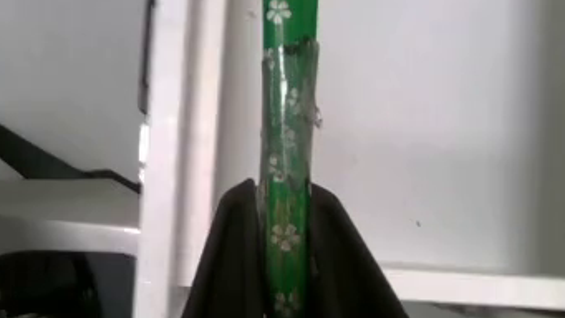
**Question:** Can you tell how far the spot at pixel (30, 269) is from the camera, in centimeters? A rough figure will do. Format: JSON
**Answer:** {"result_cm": 58}

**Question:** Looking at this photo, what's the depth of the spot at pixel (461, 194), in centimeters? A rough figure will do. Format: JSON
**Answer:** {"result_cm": 48}

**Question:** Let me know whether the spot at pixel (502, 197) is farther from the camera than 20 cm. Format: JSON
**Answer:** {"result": true}

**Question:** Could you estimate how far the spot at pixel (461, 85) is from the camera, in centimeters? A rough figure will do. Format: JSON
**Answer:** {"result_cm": 49}

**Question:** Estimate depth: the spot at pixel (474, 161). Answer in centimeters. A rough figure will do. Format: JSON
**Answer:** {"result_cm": 48}

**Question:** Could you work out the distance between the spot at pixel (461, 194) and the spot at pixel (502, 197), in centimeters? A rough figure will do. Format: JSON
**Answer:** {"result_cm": 4}

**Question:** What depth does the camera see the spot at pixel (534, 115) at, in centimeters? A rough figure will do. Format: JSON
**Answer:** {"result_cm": 49}

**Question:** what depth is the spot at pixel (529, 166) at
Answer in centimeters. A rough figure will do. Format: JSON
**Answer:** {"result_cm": 48}

